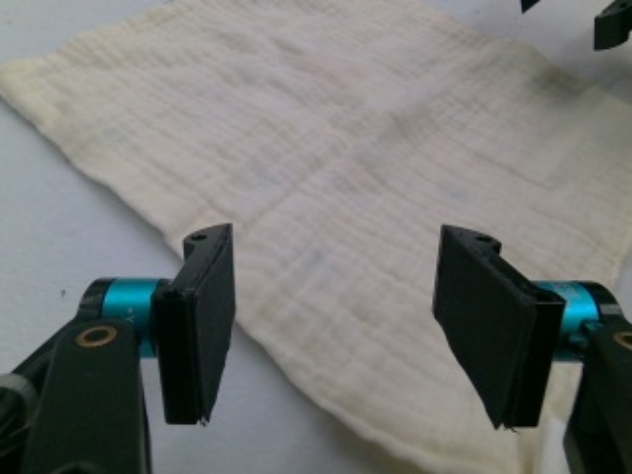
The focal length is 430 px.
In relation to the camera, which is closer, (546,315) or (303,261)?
(546,315)

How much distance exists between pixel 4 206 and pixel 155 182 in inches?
2.29

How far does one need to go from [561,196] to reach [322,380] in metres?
0.166

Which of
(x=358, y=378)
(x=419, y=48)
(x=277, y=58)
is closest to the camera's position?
(x=358, y=378)

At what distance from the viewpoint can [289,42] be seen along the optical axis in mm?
274

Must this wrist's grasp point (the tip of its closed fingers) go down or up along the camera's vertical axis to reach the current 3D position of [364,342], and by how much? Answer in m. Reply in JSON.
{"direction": "down", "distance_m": 0.031}

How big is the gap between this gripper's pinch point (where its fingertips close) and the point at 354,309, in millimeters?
56

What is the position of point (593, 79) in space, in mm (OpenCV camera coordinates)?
(198, -112, 315)

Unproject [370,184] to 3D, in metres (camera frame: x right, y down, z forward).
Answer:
(0.026, -0.025, 0.207)

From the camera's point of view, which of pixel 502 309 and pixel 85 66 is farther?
pixel 85 66

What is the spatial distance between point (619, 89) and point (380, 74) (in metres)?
0.179

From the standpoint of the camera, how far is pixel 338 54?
0.276 metres

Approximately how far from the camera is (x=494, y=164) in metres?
0.234

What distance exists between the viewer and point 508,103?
0.275m

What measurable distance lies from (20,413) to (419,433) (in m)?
0.119

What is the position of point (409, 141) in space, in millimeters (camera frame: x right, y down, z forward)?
(50, -51, 233)

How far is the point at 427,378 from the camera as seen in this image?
15.3cm

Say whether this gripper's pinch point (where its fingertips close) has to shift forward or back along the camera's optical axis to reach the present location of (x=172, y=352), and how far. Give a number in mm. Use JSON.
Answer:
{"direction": "back", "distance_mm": 42}

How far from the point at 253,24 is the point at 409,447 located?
0.858 feet

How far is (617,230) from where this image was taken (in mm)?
220

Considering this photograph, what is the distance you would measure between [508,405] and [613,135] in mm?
265

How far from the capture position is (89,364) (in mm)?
59

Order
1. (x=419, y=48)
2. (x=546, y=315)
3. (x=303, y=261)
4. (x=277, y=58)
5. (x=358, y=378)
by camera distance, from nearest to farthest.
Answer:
1. (x=546, y=315)
2. (x=358, y=378)
3. (x=303, y=261)
4. (x=277, y=58)
5. (x=419, y=48)

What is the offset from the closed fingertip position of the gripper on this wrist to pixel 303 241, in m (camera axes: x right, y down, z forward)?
(-0.009, -0.005, 0.065)

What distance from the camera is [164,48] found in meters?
0.247

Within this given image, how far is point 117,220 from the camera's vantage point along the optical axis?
16.9 cm

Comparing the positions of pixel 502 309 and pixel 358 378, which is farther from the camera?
pixel 358 378
